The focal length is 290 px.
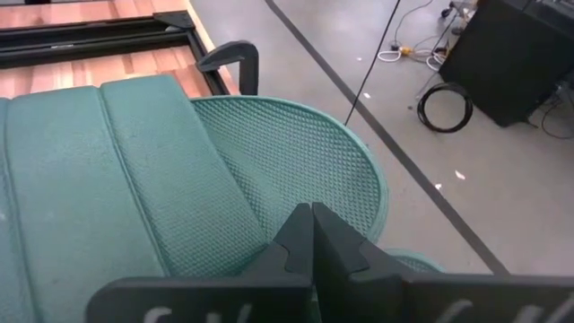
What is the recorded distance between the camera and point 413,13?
2079 millimetres

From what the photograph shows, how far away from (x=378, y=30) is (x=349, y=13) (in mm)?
235

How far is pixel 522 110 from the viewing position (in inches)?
61.09

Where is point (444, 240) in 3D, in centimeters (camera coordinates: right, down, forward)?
(67.2, 32.1, 121.8)

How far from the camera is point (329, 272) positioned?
0.075 m

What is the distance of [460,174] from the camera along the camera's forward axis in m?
1.411

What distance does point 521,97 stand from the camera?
153.5cm

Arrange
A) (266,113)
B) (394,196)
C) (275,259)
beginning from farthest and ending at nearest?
(394,196) > (266,113) > (275,259)

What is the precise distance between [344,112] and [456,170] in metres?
0.617

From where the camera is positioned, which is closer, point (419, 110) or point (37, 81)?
point (37, 81)

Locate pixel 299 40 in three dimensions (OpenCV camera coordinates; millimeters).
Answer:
(85, -738, 1746)

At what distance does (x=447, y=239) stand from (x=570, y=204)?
0.740 meters

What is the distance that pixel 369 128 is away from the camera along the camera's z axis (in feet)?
4.844

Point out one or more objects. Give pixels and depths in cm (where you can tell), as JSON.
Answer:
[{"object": "footbed", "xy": [296, 161], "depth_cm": 16.1}, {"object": "teal slide", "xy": [134, 179]}]

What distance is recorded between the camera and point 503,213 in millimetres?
1334

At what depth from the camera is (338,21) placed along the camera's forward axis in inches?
75.18

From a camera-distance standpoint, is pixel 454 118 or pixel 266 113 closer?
pixel 266 113

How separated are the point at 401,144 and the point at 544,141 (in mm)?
877
